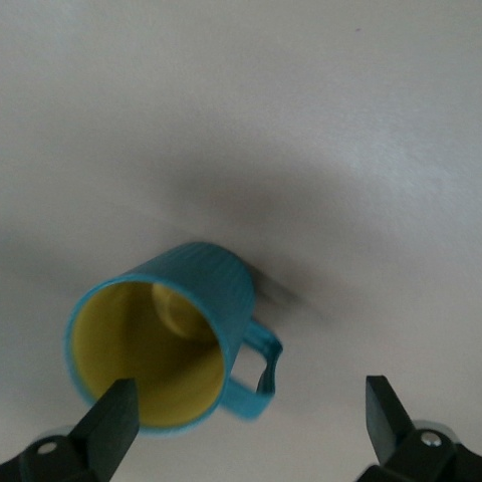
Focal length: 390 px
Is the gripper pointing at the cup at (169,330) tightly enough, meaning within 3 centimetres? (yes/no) No.
